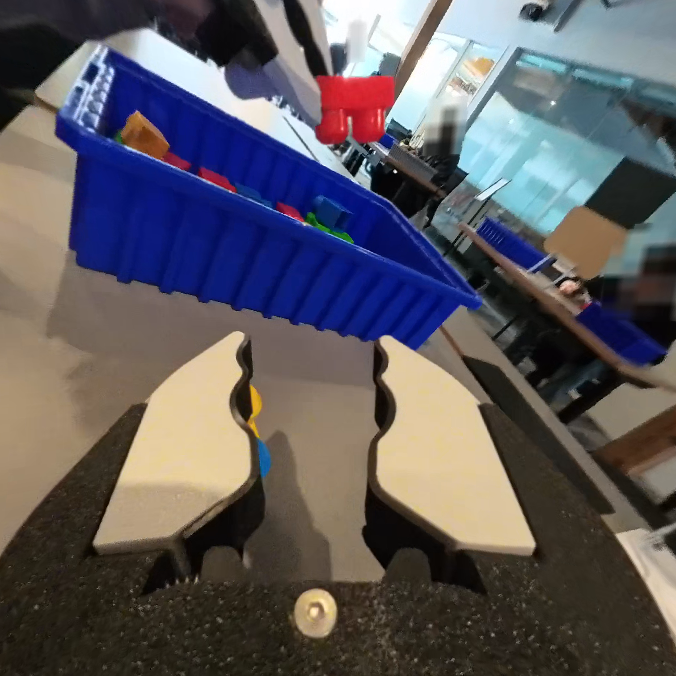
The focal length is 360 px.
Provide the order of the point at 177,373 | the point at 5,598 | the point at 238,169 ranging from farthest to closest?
the point at 238,169 → the point at 177,373 → the point at 5,598

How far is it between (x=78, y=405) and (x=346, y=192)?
0.48 metres

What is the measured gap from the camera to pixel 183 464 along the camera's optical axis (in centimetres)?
7.1

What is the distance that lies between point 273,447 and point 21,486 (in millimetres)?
135

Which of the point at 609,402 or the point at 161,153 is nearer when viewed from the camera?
the point at 161,153

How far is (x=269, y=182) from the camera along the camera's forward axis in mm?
512

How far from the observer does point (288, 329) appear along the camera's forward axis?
0.36 metres

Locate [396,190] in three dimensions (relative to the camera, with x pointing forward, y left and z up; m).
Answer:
(3.508, -0.516, 1.352)

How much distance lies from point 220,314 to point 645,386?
2.11 meters

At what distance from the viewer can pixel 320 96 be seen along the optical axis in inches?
10.44

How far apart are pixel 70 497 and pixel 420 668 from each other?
0.213 ft

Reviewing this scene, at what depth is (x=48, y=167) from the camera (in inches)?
13.59

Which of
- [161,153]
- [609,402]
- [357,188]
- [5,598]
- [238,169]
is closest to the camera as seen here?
[5,598]

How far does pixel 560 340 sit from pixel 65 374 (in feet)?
6.20

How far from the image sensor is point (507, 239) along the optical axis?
2.07 meters

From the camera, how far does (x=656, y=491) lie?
2.98 meters

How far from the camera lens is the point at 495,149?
16.853 ft

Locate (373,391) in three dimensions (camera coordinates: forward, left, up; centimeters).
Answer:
(36.1, -3.3, -5.6)

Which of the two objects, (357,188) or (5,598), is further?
(357,188)

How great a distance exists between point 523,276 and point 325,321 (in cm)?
176.0

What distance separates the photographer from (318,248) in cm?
32.1

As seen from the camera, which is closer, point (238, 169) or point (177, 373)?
point (177, 373)

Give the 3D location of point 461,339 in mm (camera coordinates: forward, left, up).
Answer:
(630, -206, -6)
